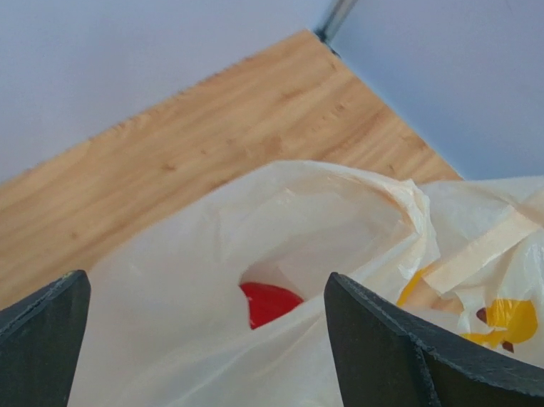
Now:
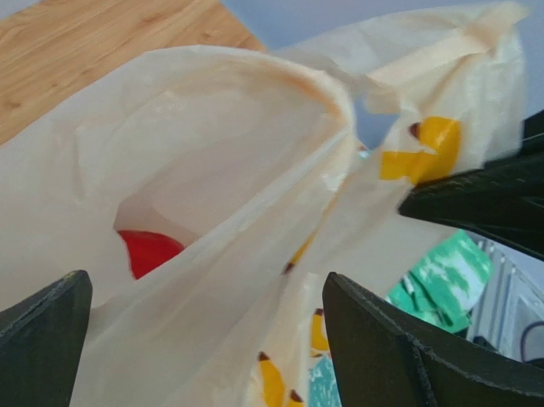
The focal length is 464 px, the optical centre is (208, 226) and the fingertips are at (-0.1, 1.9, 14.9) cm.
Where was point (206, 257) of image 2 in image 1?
[307, 317]
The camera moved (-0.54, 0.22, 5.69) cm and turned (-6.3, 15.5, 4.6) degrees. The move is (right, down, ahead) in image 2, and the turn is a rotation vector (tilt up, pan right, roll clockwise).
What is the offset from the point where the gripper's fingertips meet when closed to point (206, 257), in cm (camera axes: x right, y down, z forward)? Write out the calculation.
In image 1: (307, 317)
Lens distortion: too large to triangulate
Depth by eye: about 14.8 cm
Right of the camera = (x - centre x) * depth / focal length = (206 - 208) * 14.8 / 464 = -0.1 cm
Down from the camera = (y - centre y) * depth / focal length = (257 - 226) * 14.8 / 464 = 1.0 cm
Offset = (right, down, depth) - fingertips = (-0.1, 1.0, 14.8) - (-0.1, 1.9, 14.9) = (0.0, -0.9, -0.1) cm
Would the fingertips close on that exact spot? maybe
